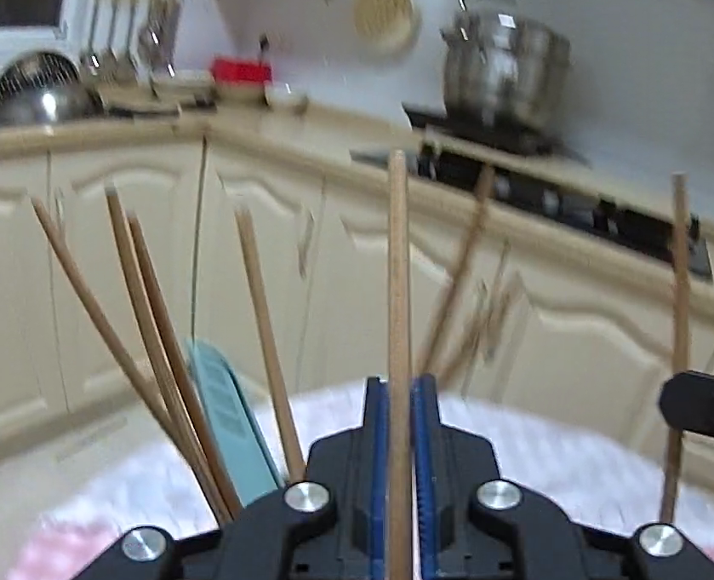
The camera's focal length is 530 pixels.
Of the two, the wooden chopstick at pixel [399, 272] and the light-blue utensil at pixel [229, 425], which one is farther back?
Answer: light-blue utensil
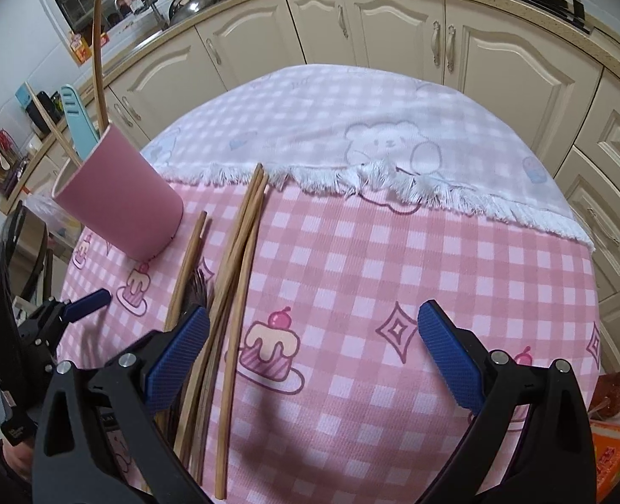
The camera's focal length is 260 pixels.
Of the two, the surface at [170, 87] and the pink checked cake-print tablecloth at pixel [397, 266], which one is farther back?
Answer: surface at [170, 87]
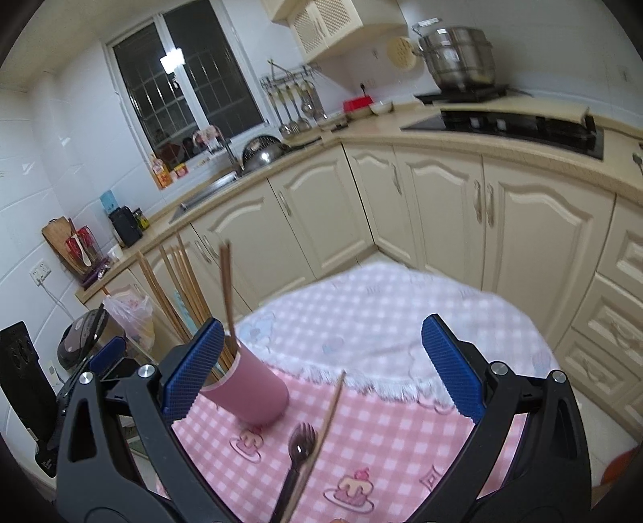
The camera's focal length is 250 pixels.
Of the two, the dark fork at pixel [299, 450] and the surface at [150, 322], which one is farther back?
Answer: surface at [150, 322]
